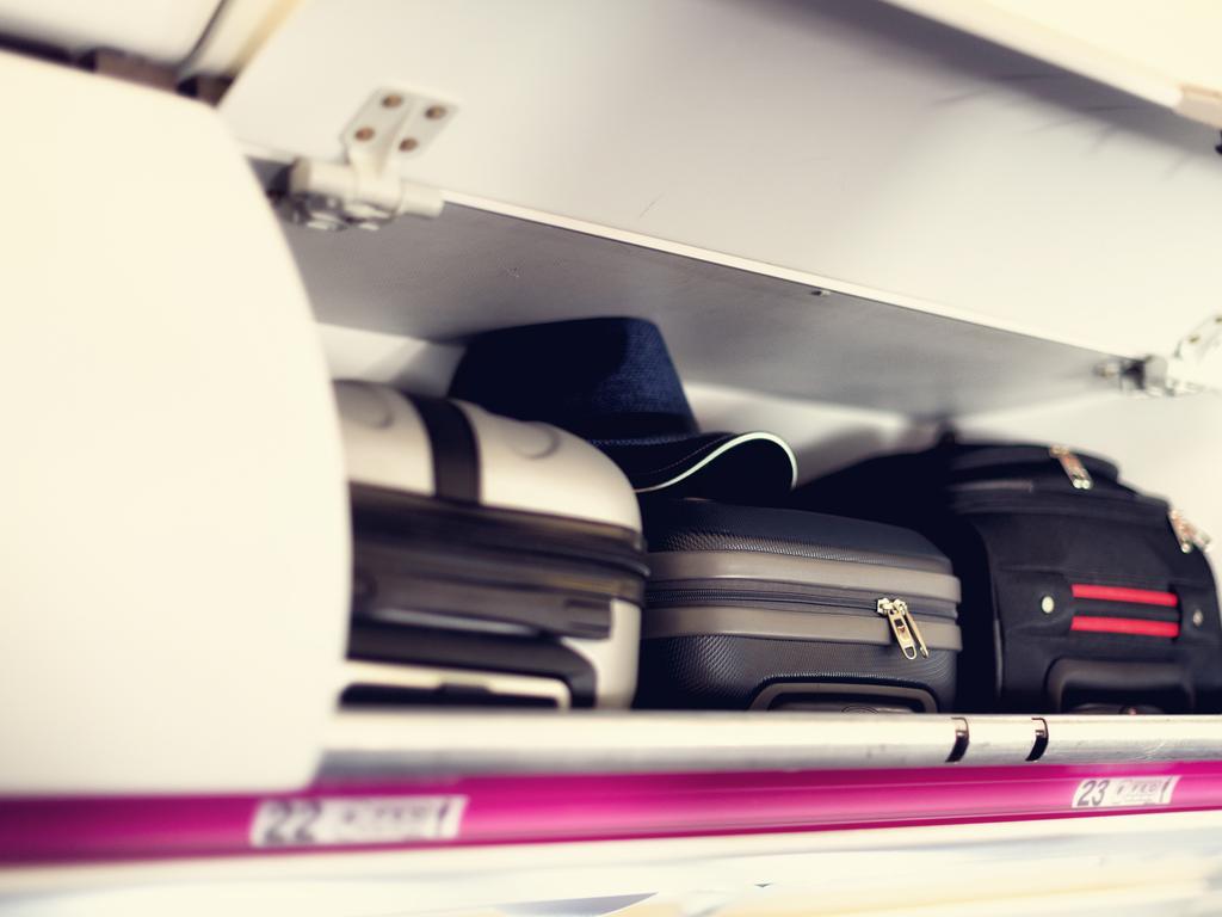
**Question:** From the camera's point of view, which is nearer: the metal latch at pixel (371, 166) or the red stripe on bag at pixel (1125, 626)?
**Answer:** the metal latch

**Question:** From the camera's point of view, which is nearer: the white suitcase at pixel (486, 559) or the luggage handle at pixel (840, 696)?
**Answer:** the white suitcase

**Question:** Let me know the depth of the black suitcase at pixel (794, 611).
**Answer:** 1.87 m

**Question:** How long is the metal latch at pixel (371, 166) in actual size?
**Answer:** 0.18 m

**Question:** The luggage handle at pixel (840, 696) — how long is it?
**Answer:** 0.19 m

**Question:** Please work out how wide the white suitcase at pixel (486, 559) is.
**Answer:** 0.37 m

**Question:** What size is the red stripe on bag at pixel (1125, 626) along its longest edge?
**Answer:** 0.13 m

